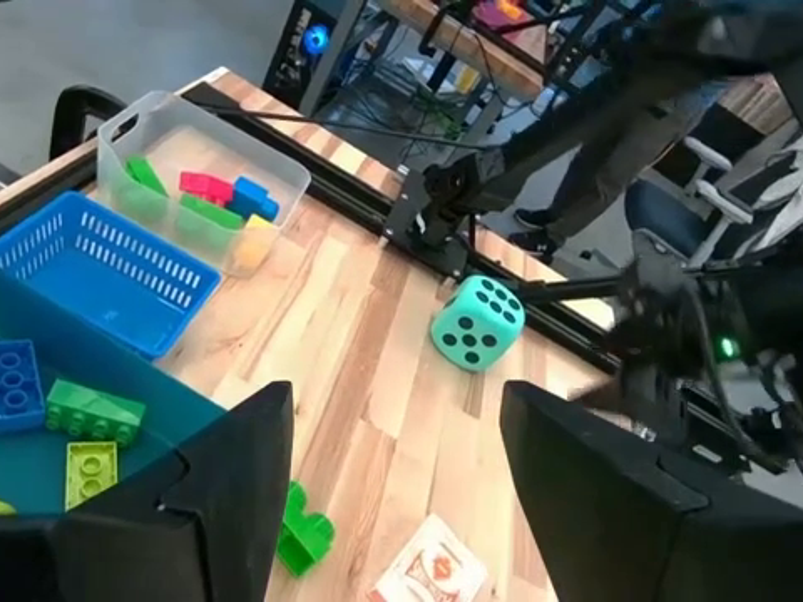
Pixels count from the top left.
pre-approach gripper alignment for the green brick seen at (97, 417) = 192 mm to the left / 147 mm down
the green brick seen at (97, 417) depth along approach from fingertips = 231 mm
